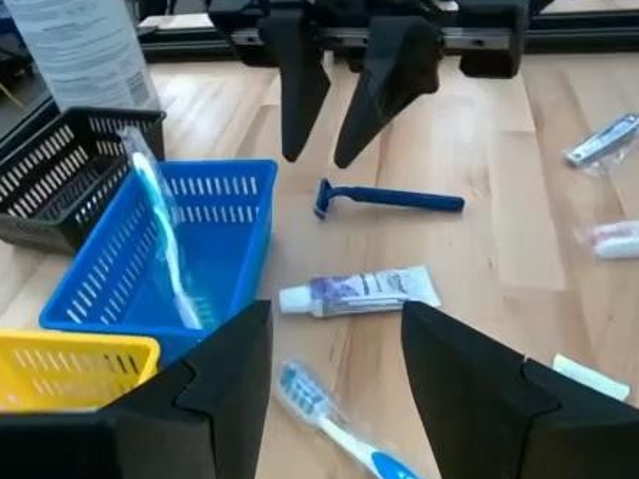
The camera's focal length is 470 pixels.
- Tell me the move, in the camera's own directions (left/right, up/down, forward/back), that brings the white mini tube at (366, 292) to where the white-and-blue toothbrush at (308, 400) is. Use m. Positive means right and down and forward.
= -0.037, +0.052, -0.048
- right or left: where does the blue bin at (110, 299) have to go to get to the white-and-blue toothbrush at (308, 400)?
= right
- Would the white mini tube at (366, 292) be too wide to fit between fingers spread 0.055 meters apart? Reply YES or NO.
= NO.
- The white-and-blue toothbrush at (308, 400) is the goal: which vertical direction on screen gets the blue bin at (110, 299) there?
= down
